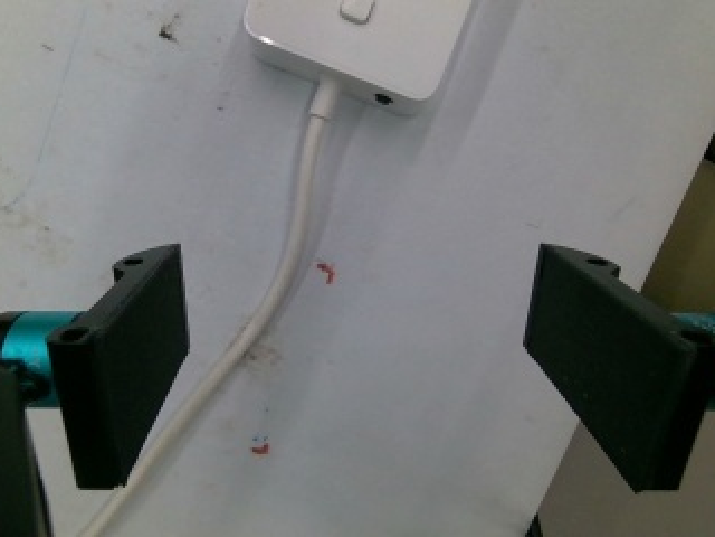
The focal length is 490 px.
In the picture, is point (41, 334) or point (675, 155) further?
point (675, 155)

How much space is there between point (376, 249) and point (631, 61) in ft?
0.48

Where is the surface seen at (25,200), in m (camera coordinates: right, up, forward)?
(-0.163, 0.034, 0.224)

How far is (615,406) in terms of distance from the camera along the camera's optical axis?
85 millimetres

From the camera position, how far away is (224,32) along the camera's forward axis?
0.728 ft

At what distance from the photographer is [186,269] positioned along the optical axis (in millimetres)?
232

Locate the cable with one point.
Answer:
(282, 278)

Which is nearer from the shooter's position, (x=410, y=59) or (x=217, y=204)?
(x=410, y=59)

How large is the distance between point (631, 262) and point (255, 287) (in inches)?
7.16

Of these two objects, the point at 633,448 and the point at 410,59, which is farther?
the point at 410,59

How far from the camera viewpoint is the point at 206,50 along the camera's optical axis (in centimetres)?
22.2

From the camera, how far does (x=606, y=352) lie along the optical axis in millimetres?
88

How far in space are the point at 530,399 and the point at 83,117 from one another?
25.8 cm

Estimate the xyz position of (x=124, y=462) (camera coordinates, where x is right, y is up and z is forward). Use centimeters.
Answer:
(-3.7, -3.1, 7.4)

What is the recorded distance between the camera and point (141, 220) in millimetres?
228

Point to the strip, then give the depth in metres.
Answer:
(367,39), 0.199 metres

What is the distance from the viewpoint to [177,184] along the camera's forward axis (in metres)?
0.23

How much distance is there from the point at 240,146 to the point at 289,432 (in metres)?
0.14

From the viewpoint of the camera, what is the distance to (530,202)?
9.40 inches
